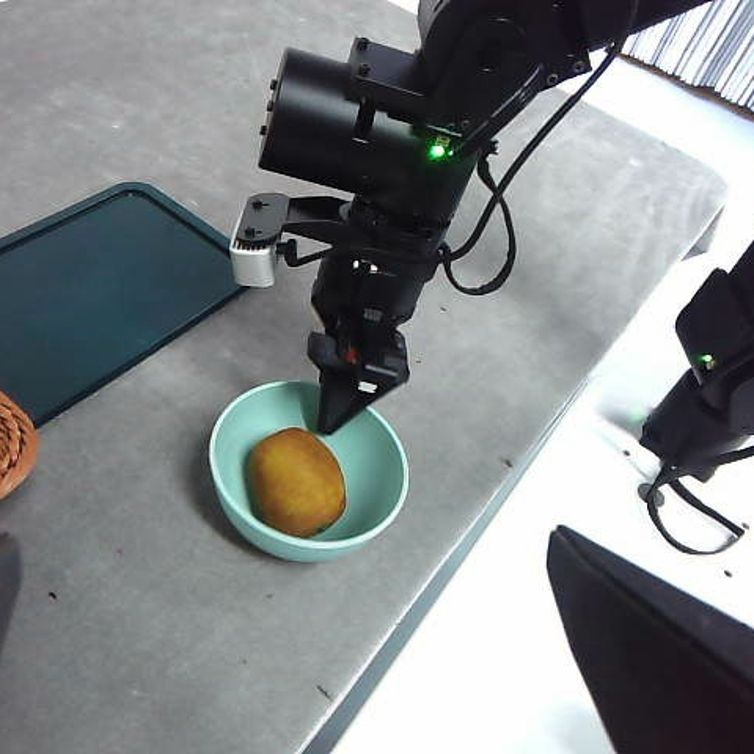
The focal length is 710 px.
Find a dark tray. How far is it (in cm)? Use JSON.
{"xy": [60, 305], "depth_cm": 54.0}
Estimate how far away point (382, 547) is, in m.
0.458
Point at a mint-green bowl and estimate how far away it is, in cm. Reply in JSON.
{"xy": [366, 448], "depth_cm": 45.9}
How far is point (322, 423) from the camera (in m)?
0.463
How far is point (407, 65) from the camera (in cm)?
34.6
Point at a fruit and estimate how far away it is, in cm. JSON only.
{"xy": [297, 479], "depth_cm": 42.5}
